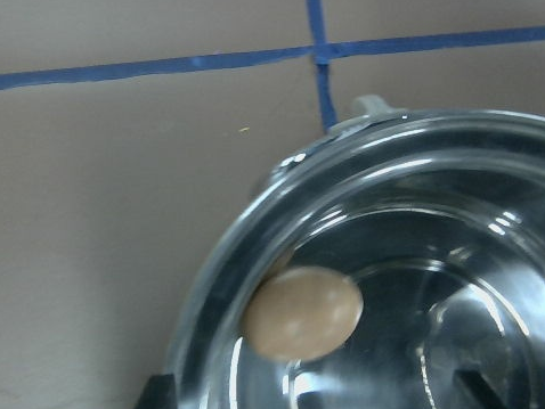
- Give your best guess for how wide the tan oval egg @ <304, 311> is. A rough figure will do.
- 0.05 metres
